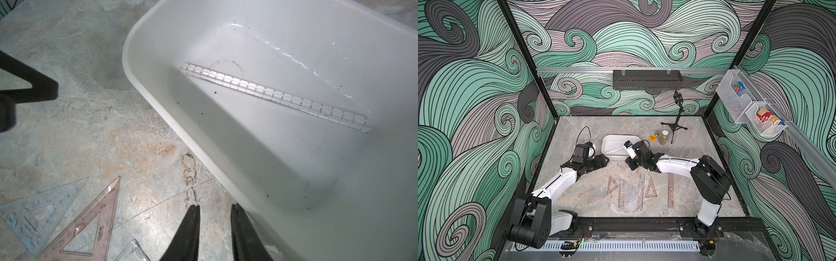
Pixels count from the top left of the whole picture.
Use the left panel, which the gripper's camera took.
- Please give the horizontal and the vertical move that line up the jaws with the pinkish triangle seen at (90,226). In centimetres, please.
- Left 13.5 cm, down 7.2 cm
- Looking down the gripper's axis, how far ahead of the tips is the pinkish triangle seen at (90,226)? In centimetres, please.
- 3.5 cm
